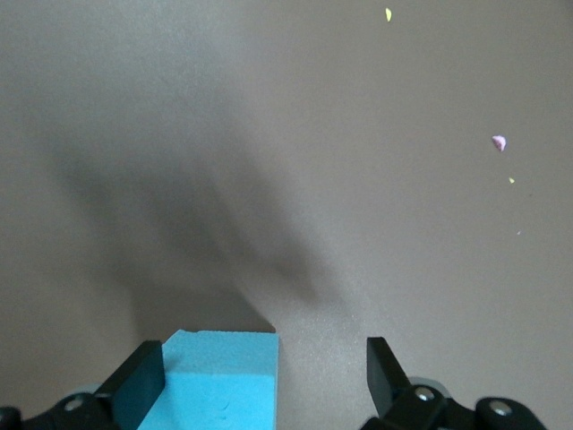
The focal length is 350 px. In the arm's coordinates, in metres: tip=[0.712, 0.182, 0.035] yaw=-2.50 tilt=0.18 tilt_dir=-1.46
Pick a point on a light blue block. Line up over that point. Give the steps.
Light blue block: at (219, 372)
Where the gripper would land: (263, 322)
Offset right in the picture: about -0.020 m
Offset up in the picture: about -0.006 m
Picture right, in the arm's axes = (cos(yaw), sin(yaw)) = (cos(-2.50), sin(-2.50)) = (-0.801, -0.598)
Picture up, in the arm's axes = (-sin(yaw), cos(yaw)) = (0.598, -0.801)
Move = offset right * picture right + offset up * picture up = -0.020 * (-0.801, -0.598) + (-0.006) * (0.598, -0.801) = (0.012, 0.017) m
New position = tip + move = (0.712, 0.182) + (0.012, 0.017) = (0.724, 0.199) m
Distance to move = sqrt(0.012^2 + 0.017^2) = 0.021 m
Lined up before moving (within 0.02 m)? 0.021 >= 0.02, so no
